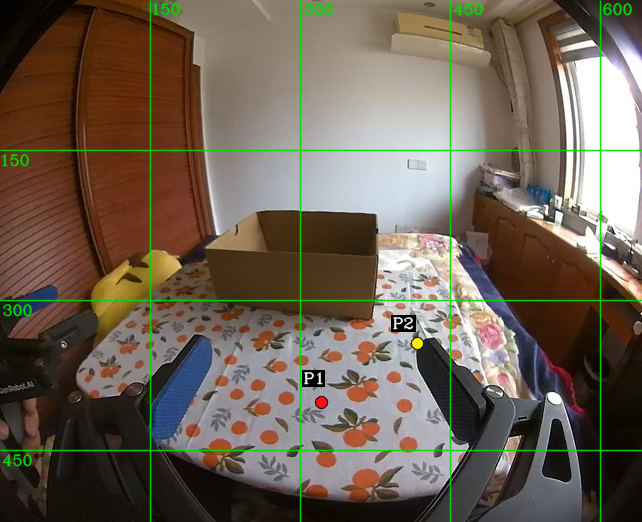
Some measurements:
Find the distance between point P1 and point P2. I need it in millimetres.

178

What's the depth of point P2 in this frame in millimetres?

352

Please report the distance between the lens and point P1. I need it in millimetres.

275

